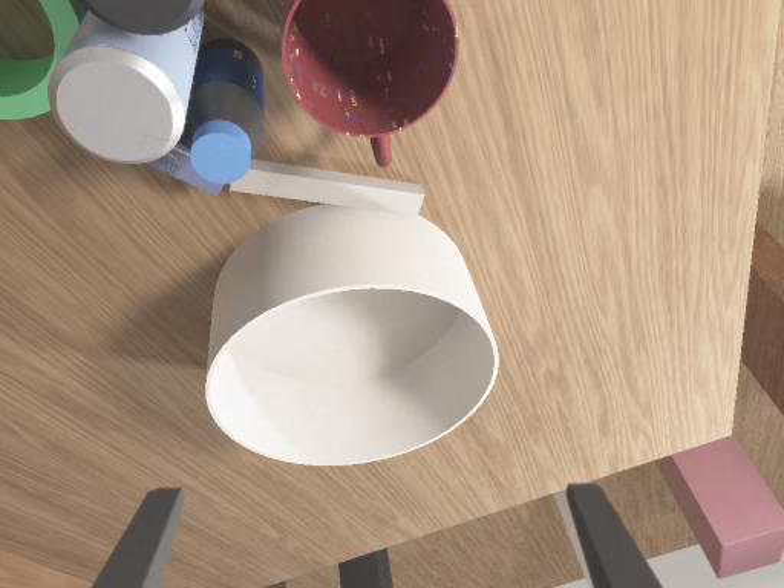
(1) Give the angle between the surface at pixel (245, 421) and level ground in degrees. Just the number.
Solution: 90
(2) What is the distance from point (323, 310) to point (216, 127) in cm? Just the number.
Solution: 26
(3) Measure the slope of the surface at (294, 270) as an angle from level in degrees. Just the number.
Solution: 90
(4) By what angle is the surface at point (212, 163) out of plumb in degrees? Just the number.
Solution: 90
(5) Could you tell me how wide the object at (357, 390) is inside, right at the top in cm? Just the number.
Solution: 23
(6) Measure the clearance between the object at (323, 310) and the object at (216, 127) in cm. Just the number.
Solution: 9
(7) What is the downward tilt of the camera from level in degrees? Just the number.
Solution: 44
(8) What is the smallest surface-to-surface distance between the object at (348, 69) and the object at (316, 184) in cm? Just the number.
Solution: 5
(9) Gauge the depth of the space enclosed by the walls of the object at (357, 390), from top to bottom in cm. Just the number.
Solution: 9
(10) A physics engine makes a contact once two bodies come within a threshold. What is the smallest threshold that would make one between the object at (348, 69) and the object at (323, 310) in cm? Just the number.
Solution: 7
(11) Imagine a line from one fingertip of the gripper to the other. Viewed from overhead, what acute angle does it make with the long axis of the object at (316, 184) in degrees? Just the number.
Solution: 14
